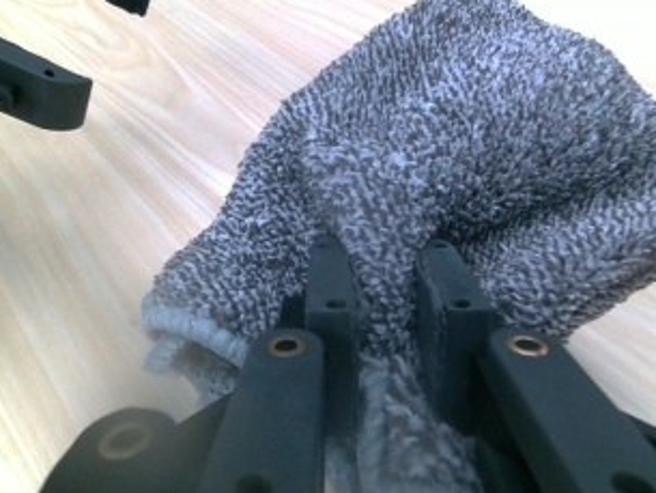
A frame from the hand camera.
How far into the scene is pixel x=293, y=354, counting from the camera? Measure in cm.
6.4 centimetres
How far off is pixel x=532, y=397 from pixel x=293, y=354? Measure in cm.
3.1 centimetres
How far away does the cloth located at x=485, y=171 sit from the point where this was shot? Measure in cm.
8.6 centimetres
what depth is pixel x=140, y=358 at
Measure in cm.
20.8 centimetres
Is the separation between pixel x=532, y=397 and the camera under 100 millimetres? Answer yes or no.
yes
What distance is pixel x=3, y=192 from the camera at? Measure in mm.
276 millimetres
